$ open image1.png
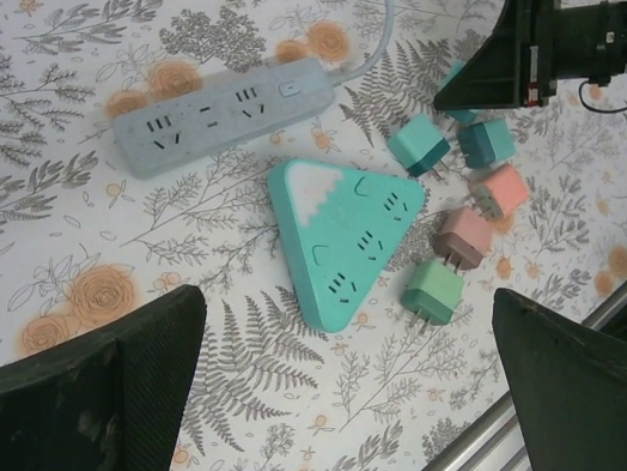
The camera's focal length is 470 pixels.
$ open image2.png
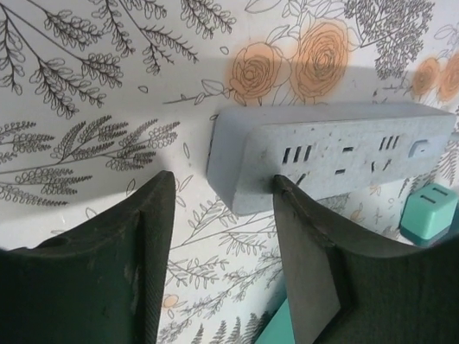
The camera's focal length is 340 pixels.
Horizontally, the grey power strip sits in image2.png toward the right.
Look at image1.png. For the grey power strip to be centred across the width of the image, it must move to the right.
